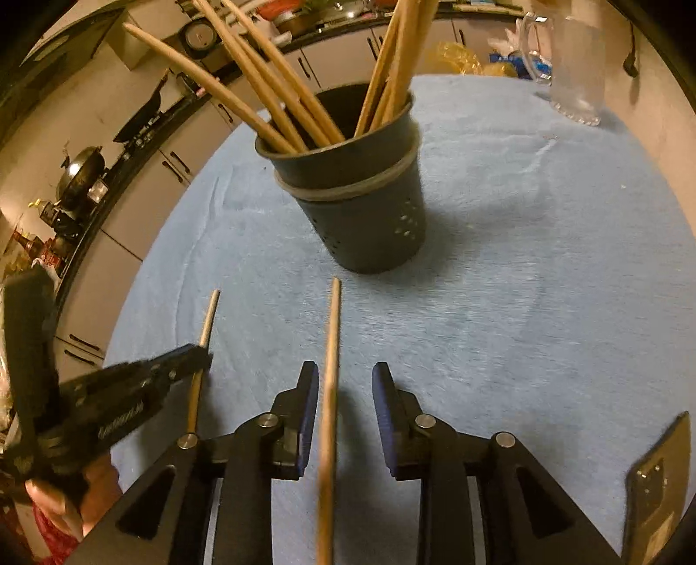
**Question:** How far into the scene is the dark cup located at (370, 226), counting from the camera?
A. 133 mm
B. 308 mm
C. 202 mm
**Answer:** A

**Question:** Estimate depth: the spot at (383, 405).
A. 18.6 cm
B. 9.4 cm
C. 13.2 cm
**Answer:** B

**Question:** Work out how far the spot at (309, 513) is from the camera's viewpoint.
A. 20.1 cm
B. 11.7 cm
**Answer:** B

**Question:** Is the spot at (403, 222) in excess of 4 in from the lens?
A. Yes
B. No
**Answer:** A

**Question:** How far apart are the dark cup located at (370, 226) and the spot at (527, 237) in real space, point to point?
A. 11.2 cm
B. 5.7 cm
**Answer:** A

